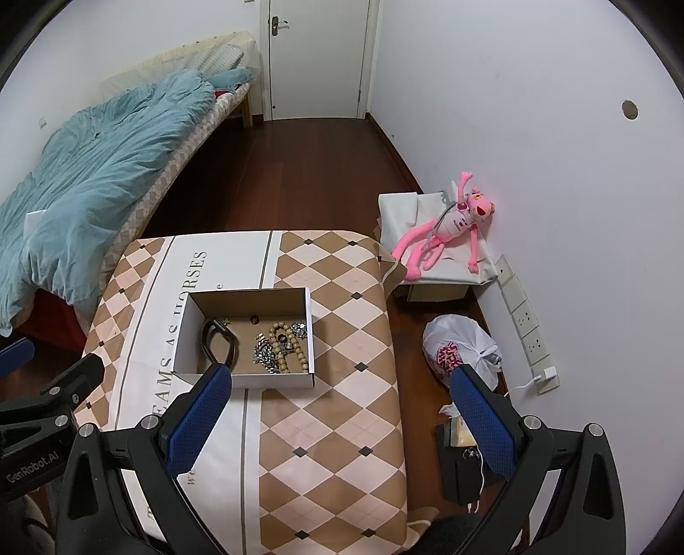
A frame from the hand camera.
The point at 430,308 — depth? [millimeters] 952 mm
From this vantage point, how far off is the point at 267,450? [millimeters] 288 mm
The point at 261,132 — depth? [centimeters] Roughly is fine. 185 cm
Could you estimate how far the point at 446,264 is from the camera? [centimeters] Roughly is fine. 83 cm
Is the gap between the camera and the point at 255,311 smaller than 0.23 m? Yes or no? No
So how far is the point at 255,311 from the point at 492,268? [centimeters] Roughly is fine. 75 cm
